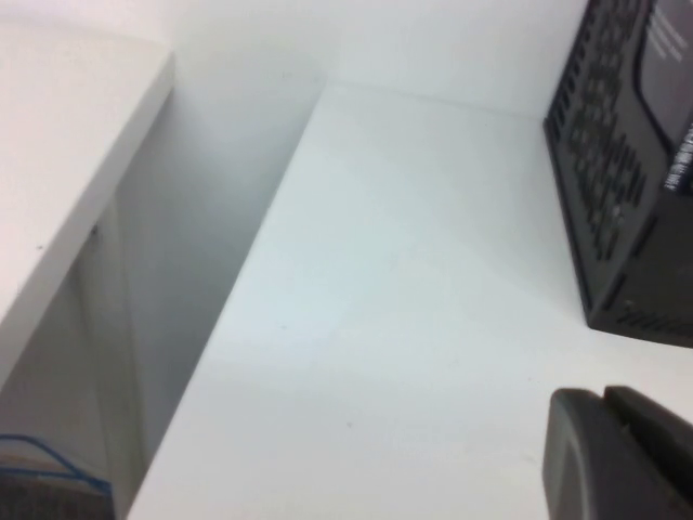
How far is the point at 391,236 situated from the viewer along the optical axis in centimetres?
43.5

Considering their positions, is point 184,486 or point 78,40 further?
point 78,40

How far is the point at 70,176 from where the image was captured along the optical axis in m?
0.45

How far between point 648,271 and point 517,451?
0.426 ft

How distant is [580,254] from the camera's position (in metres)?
0.43

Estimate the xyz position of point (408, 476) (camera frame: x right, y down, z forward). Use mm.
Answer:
(30, 93, 294)

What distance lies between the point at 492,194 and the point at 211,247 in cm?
37.1

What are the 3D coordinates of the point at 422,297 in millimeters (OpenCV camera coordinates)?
(48, 17, 391)

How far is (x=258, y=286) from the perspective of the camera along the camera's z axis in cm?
37.8

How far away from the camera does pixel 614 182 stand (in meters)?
0.41

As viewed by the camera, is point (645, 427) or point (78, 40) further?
point (78, 40)

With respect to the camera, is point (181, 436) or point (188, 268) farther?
point (188, 268)

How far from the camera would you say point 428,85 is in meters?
0.60

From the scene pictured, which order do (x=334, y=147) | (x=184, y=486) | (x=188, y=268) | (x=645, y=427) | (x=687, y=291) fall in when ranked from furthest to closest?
(x=188, y=268)
(x=334, y=147)
(x=687, y=291)
(x=184, y=486)
(x=645, y=427)

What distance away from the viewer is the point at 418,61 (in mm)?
593

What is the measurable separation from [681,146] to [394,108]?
297mm

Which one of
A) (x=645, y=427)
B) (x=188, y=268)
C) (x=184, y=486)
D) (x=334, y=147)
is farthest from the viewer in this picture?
(x=188, y=268)

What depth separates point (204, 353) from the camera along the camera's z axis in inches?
13.15

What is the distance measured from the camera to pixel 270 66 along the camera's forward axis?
0.61 meters

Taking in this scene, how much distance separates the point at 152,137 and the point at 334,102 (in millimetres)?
213

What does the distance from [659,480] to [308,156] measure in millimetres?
441

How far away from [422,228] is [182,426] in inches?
8.72

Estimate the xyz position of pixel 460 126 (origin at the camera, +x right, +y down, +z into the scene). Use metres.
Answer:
(0.105, -0.126, 0.579)
